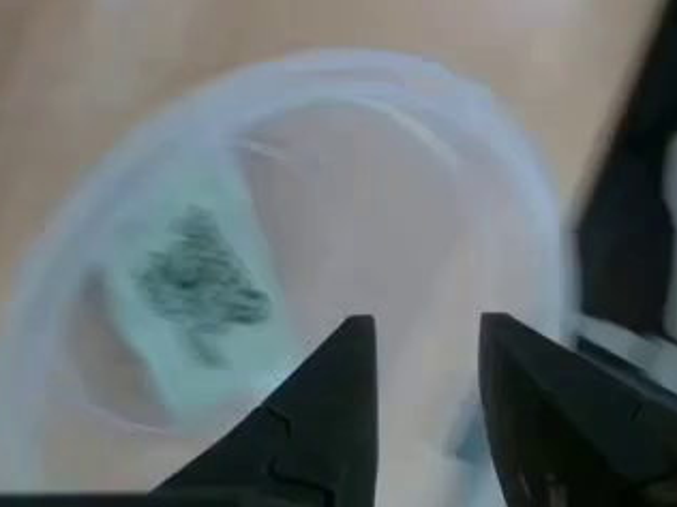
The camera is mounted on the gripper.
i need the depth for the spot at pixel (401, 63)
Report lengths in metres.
0.160 m
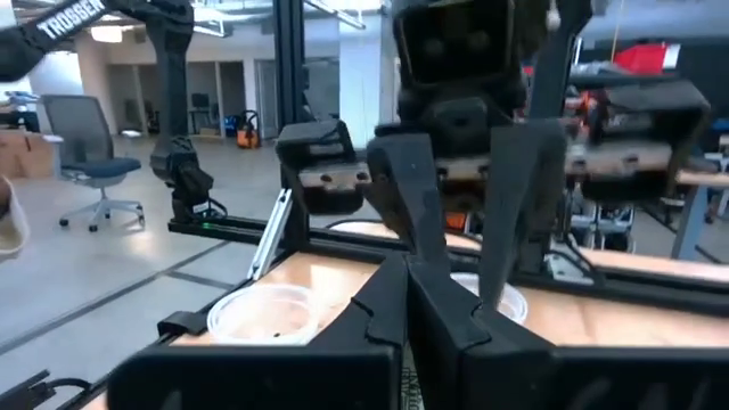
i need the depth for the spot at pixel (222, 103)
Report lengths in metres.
4.893 m
